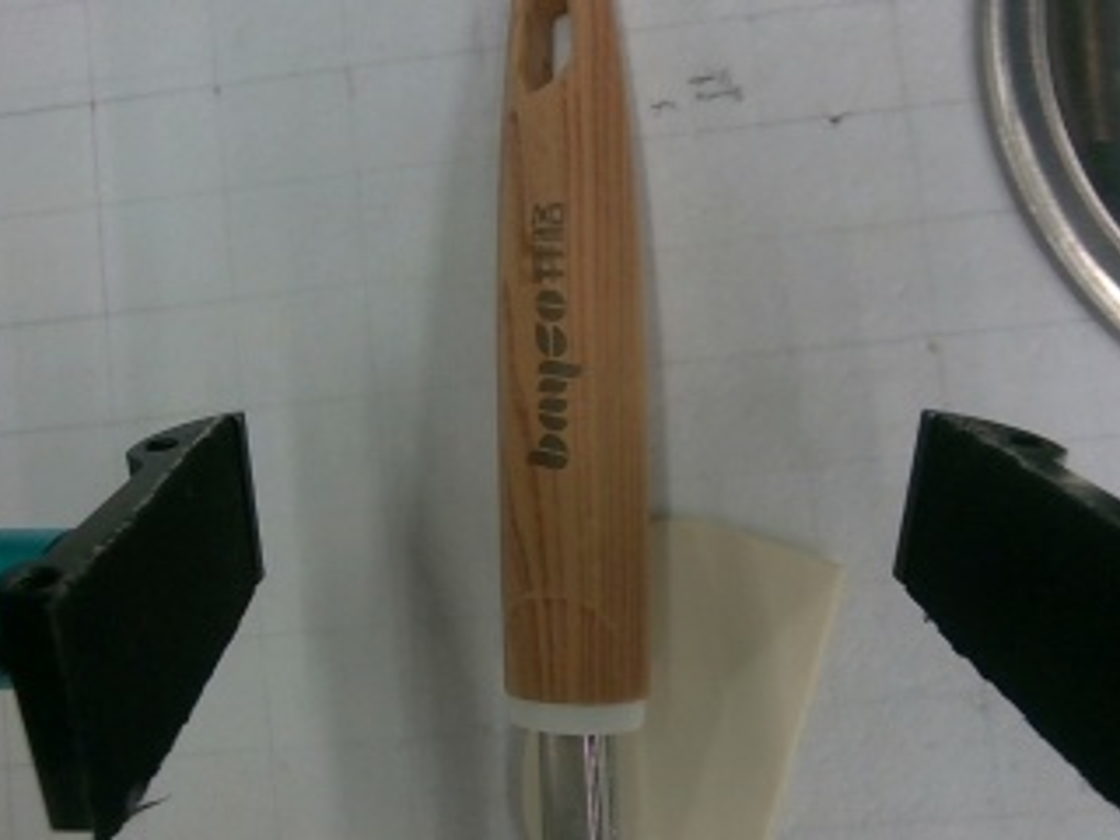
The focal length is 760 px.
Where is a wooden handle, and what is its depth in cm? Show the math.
Location: (572, 341)
Opposite edges: (502, 354), (642, 352)
Apparent span = √((642 - 502)² + (354 - 352)²) = 140 px
Actual span ≈ 2.0 cm
Distance = focal length · actual span / apparent span = 760 · 2.0 / 140 = 10.9 cm
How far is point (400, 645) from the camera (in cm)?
12.9
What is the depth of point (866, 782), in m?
0.123
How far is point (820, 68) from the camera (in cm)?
12.9
